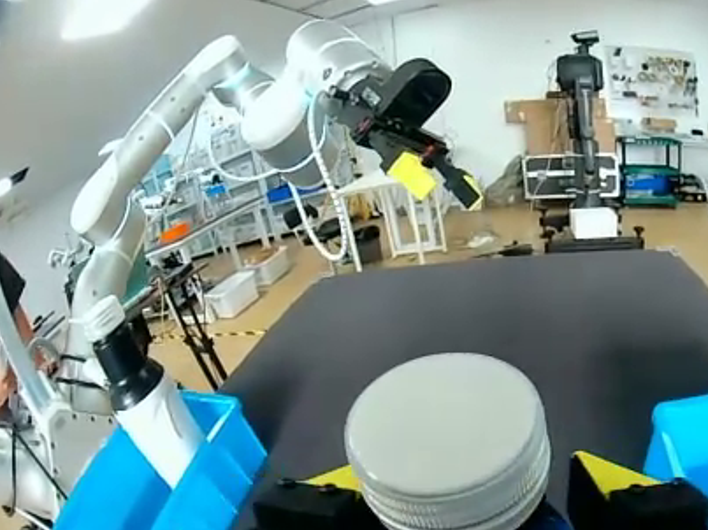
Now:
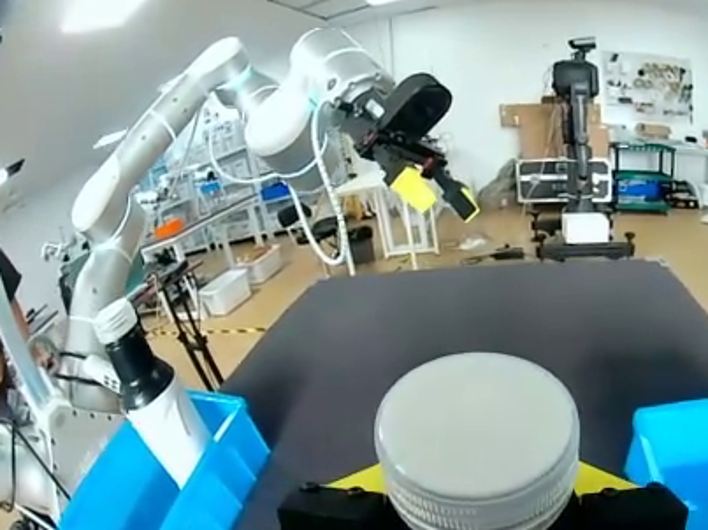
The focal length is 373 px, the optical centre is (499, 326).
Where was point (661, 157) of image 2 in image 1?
[668, 150]
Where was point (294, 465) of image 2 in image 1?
[288, 467]
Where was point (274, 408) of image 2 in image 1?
[273, 408]
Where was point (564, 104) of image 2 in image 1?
[569, 99]
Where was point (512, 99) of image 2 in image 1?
[516, 95]
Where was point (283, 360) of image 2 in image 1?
[282, 360]
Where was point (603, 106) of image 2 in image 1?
[608, 100]
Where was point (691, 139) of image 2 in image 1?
[697, 132]
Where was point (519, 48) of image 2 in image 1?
[521, 45]
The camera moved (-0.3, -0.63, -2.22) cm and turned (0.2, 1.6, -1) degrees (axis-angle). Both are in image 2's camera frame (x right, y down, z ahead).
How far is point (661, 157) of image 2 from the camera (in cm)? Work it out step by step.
In image 1: (668, 150)
Lens distortion: too large to triangulate
Depth ≈ 362.4 cm
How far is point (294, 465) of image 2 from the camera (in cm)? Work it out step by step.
In image 1: (288, 467)
Lens distortion: too large to triangulate
Depth ≈ 30.2 cm
